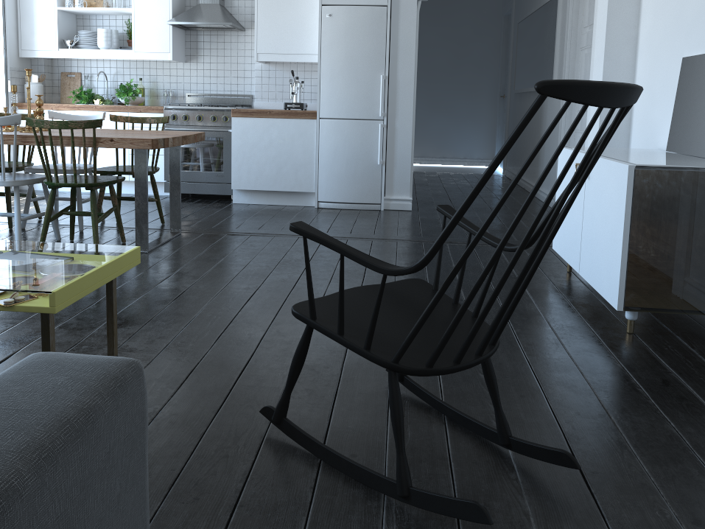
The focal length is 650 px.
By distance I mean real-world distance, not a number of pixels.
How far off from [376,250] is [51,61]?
455cm

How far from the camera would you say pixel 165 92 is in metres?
6.52

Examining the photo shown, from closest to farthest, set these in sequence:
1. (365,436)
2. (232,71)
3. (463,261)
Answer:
(463,261)
(365,436)
(232,71)

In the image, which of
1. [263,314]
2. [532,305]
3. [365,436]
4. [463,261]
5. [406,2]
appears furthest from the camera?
[406,2]

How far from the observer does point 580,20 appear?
557cm

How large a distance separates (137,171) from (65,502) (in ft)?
10.6

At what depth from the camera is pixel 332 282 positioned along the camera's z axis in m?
3.50

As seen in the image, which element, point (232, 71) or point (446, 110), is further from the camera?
point (446, 110)

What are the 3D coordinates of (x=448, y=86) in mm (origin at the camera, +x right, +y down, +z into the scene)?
(1548, -2861, 10222)

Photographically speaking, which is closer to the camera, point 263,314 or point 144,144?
point 263,314

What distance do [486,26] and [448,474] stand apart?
9433 millimetres

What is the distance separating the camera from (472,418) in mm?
1977

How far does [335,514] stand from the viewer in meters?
1.59

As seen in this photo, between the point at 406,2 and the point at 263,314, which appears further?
the point at 406,2

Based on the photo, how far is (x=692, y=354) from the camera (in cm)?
264

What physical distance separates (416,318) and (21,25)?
609 cm

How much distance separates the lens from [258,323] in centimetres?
285

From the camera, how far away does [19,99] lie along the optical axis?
6345mm

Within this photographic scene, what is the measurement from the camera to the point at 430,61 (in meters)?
10.1

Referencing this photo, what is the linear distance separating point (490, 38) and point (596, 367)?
338 inches

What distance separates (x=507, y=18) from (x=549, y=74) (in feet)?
12.0

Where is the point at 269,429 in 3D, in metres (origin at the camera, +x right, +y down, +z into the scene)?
(-0.24, 0.48, 1.96)

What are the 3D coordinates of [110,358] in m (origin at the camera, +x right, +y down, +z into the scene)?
(-0.43, 0.17, 1.18)
